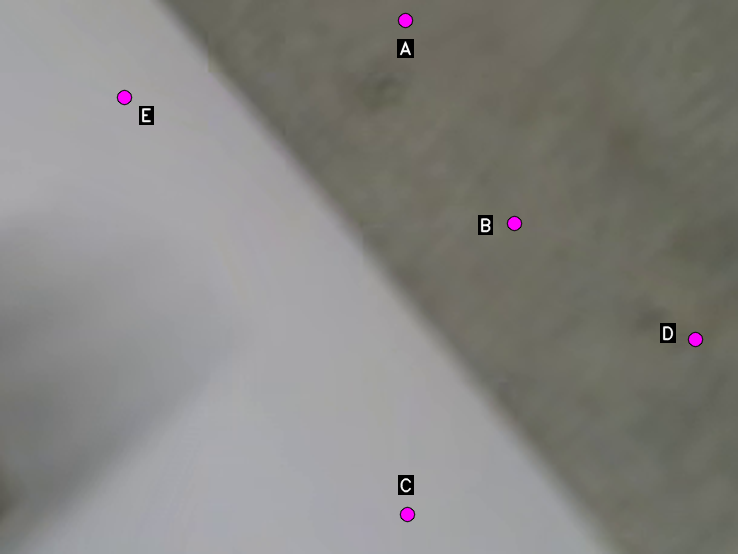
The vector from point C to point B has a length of 0.180 metres.
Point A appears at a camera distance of 0.561 metres.
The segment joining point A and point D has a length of 0.242 metres.
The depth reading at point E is 0.506 metres.
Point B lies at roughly 0.581 metres from the camera.
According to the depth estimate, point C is 0.510 metres from the camera.
